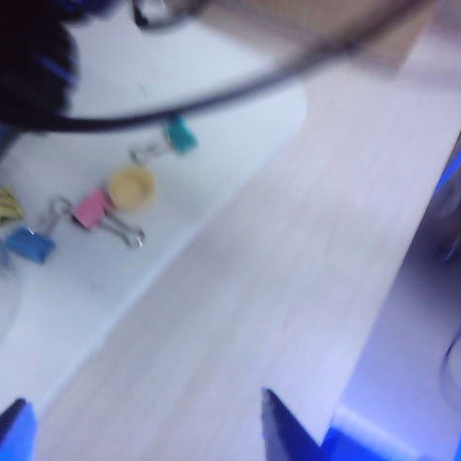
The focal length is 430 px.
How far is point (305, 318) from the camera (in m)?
0.337
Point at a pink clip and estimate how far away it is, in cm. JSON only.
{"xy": [91, 210], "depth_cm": 29.2}
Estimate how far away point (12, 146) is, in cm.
31.9
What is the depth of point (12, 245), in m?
0.274
